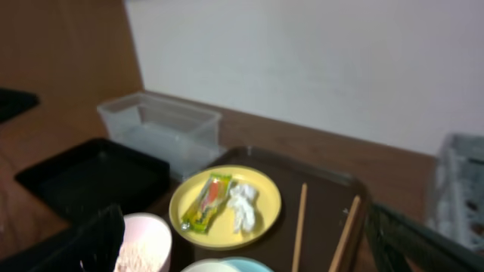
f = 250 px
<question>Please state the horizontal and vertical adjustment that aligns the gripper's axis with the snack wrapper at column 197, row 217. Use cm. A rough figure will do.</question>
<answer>You'd move 7cm to the left and 22cm down.</answer>
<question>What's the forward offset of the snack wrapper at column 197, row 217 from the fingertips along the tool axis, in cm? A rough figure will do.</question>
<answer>Roughly 23cm ahead of the tips.</answer>
